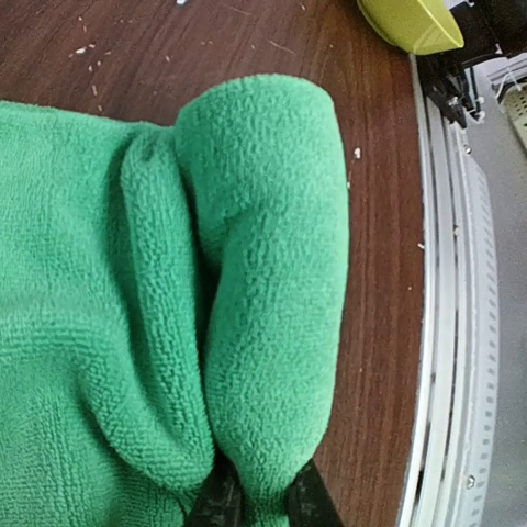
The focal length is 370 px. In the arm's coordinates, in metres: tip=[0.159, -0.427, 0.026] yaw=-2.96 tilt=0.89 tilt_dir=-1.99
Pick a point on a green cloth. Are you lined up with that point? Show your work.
Green cloth: pixel (122, 290)
Where the gripper would land if lowered straight down: (228, 453)
Gap right in the image ~ -0.041 m
Gap up in the image ~ 0.044 m
Image right, in the arm's axes = (cos(yaw), sin(yaw)) = (cos(-2.96), sin(-2.96)) = (-0.984, -0.181)
Image up, in the arm's axes = (-sin(yaw), cos(yaw)) = (0.181, -0.984)
Move = gap right * image right + gap up * image up = -0.041 * (-0.984, -0.181) + 0.044 * (0.181, -0.984) = (0.048, -0.036) m
Target = tip + move = (0.159, -0.427) + (0.048, -0.036) = (0.207, -0.463) m
Length of the move = sqrt(0.048**2 + (-0.036)**2) = 0.060 m
Lined up (within 0.02 m)? 0.060 >= 0.02, so no
